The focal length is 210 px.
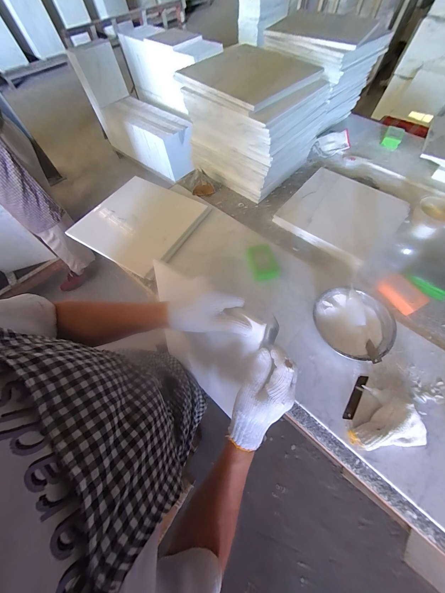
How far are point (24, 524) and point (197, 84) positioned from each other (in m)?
0.87

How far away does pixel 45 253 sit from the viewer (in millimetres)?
1305

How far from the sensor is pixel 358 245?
23.75 inches

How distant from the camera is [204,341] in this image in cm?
41.4

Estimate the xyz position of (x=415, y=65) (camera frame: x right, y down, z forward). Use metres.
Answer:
(1.502, -1.800, 1.643)

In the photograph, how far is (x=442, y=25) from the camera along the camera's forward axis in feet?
5.09

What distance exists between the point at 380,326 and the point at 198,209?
22.32 inches

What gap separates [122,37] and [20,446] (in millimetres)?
2604

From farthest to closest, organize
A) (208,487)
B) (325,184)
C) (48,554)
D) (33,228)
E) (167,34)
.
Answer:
1. (167,34)
2. (33,228)
3. (325,184)
4. (208,487)
5. (48,554)

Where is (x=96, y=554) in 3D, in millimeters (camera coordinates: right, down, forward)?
(-91, 186, 152)

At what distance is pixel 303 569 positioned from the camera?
2.810ft

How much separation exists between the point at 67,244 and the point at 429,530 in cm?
168.7

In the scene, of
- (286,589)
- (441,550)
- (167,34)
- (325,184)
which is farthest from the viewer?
(167,34)

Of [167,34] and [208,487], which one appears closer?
[208,487]

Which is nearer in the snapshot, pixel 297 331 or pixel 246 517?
pixel 297 331

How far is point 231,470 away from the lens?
0.940 ft

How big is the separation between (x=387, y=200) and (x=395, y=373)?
525mm

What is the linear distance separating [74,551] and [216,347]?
282 mm

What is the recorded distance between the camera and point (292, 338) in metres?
0.48

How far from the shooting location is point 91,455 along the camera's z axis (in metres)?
0.18

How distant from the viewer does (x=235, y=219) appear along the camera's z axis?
664mm

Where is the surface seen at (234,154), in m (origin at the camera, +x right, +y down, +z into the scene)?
(0.036, -0.441, 0.659)
